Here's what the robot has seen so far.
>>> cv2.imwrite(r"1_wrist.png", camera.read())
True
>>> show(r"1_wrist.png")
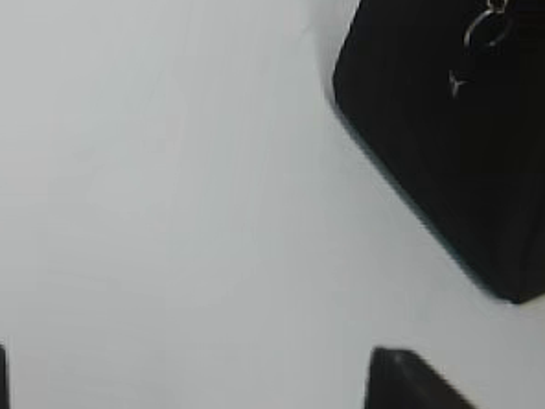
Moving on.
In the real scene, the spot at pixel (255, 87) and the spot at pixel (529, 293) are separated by 18.4 cm, point to point.
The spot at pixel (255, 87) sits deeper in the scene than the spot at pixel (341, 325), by 9.7 cm.
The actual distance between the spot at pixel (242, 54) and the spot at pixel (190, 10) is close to 5.1 cm.
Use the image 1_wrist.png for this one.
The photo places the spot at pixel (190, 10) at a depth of 55.2 cm.
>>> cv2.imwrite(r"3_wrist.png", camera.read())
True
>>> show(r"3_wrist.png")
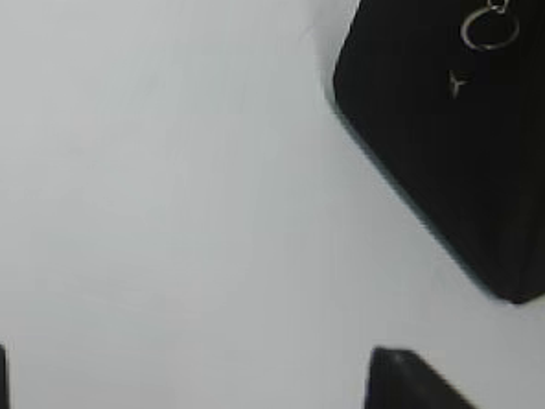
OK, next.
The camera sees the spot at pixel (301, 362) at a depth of 40.4 cm.
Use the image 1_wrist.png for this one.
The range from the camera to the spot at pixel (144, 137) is 48.4 cm.
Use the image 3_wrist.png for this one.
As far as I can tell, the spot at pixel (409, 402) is 10.3 cm from the camera.
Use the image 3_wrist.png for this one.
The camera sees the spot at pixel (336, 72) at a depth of 49.8 cm.
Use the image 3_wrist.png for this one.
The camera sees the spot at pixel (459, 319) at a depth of 42.2 cm.
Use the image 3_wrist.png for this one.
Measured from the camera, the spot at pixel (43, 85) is 50.0 cm away.
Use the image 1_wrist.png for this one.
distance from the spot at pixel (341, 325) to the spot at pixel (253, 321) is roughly 4.0 cm
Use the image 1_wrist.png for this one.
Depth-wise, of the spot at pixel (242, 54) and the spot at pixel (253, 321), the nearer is the spot at pixel (253, 321).
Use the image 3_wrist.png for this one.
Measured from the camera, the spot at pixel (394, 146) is 46.8 cm away.
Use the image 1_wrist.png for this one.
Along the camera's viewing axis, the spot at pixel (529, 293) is 42.9 cm out.
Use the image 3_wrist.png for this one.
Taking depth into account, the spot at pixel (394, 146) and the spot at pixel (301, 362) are 12.7 cm apart.
